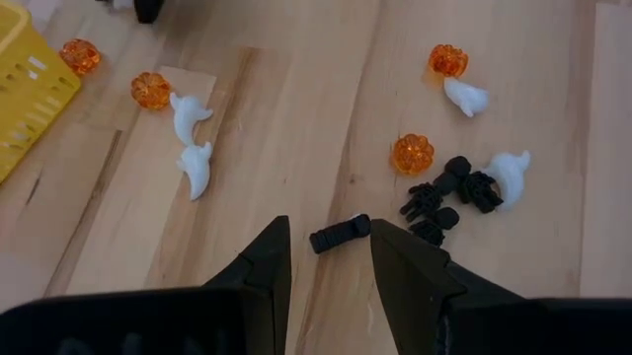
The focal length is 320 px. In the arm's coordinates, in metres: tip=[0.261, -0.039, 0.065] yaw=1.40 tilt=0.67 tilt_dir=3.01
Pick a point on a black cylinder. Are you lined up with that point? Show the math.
Black cylinder: pixel (338, 234)
Spot straight below the gripper: (341, 254)
Error right in the image ≈ -0.002 m
Error up in the image ≈ 0.010 m
Image right, in the arm's axes = (cos(yaw), sin(yaw)) = (cos(1.40), sin(1.40)) = (0.170, 0.985)
Image up, in the arm's axes = (-sin(yaw), cos(yaw)) = (-0.985, 0.170)
Move = error right · image right + error up · image up = -0.002 · (0.170, 0.985) + 0.010 · (-0.985, 0.170) = (-0.010, 0.000) m
Goal = tip + move = (0.261, -0.039) + (-0.010, 0.000) = (0.251, -0.039) m
Length of the move = √((-0.010)² + 0.000²) = 0.010 m
Lined up (within 0.02 m)? 0.010 < 0.02, so yes
